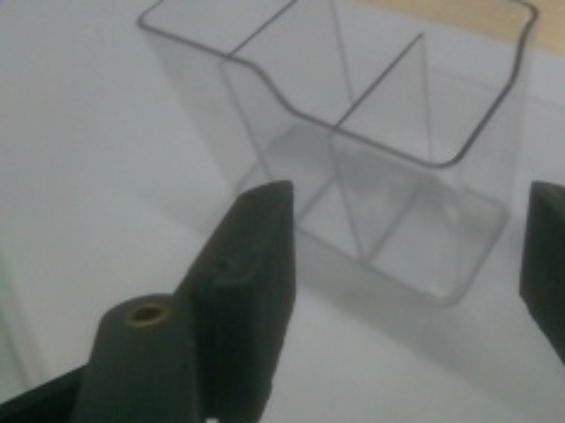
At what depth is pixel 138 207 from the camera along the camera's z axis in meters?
0.287

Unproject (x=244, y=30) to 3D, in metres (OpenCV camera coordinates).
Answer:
(-0.016, -0.078, 0.225)

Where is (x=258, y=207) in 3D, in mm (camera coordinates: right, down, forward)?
(-4, -1, 90)

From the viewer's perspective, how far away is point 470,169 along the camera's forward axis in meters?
0.148

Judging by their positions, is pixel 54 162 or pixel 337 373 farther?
pixel 54 162

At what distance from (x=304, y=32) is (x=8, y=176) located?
0.216 metres

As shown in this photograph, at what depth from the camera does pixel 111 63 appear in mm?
377

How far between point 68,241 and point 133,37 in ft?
0.584

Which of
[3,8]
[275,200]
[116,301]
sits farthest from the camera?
[3,8]

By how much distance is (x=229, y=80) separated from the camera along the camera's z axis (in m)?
0.178

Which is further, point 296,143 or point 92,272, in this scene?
point 92,272

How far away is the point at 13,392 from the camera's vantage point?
0.223 meters

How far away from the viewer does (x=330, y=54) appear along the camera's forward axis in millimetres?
214

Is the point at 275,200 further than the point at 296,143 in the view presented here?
No

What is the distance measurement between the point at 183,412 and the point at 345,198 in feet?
0.474

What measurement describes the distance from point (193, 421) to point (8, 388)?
20.0 centimetres

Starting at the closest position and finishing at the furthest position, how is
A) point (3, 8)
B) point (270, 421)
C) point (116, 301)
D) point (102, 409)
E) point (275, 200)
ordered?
point (102, 409) → point (275, 200) → point (270, 421) → point (116, 301) → point (3, 8)

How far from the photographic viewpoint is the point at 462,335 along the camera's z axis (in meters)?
0.200

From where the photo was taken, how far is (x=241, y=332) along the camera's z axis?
72 mm

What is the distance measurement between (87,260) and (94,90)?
140 millimetres

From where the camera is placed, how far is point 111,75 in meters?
0.369

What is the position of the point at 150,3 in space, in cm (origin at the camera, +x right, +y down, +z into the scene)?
(-10.1, -16.1, 41.6)

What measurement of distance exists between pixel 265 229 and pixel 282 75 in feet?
0.415
